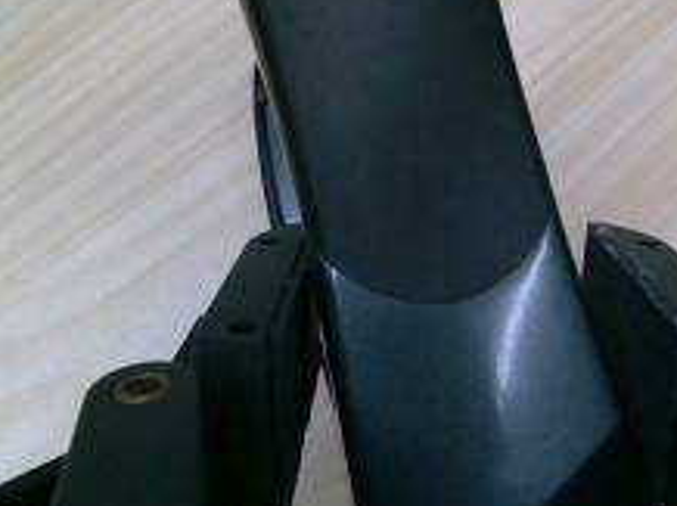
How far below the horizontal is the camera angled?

69°

